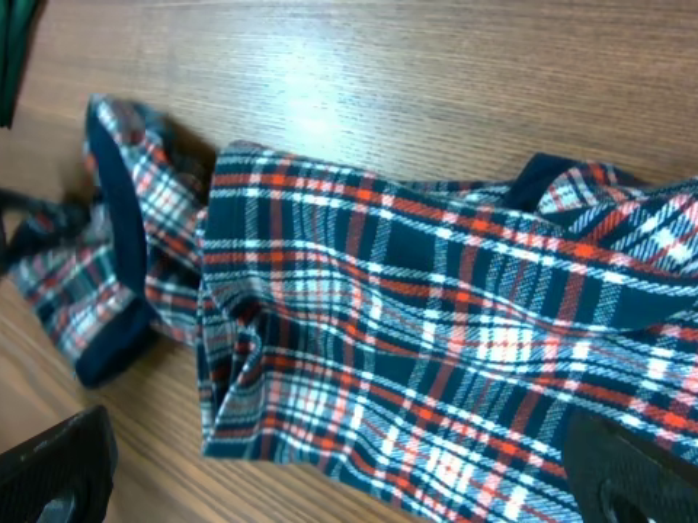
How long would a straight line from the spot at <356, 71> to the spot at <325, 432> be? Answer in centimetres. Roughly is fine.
21
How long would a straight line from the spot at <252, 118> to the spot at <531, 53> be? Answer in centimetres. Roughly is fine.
17
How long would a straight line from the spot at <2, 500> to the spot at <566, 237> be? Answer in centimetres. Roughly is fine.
18
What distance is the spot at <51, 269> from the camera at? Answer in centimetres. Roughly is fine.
39
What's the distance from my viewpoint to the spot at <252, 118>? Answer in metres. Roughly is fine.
0.31
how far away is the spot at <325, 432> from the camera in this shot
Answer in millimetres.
283
